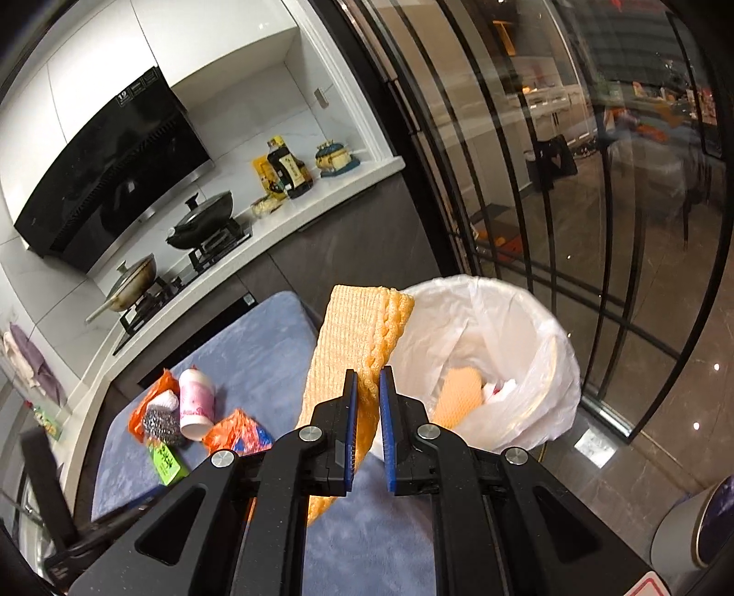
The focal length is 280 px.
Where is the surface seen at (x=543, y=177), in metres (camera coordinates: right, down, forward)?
(0.373, -0.281, 0.477)

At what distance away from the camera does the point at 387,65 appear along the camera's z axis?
0.67 metres

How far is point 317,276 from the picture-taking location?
91.3 cm

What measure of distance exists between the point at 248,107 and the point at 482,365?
4.656 ft

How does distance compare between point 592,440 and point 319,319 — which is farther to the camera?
point 592,440

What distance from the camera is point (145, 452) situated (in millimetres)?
354

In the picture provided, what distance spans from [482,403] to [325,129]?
1321mm

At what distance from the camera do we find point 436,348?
44.4 centimetres

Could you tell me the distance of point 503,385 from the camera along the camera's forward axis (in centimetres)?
39.5

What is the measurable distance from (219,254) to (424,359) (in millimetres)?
794

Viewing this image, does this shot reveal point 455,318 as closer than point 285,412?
No

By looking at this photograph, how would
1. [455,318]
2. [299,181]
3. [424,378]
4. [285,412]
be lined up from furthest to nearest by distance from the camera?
[299,181] → [424,378] → [455,318] → [285,412]

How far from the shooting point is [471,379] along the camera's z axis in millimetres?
410

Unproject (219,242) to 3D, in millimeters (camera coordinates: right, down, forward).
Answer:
(-582, -259, 986)

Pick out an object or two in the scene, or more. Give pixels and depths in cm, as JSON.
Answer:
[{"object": "blue table", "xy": [257, 349], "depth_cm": 45.3}, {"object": "trash bin", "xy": [546, 367], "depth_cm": 22.9}]

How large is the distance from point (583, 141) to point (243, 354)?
723 millimetres

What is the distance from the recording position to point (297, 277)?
88.8 cm

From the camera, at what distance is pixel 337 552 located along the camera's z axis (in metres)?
0.17
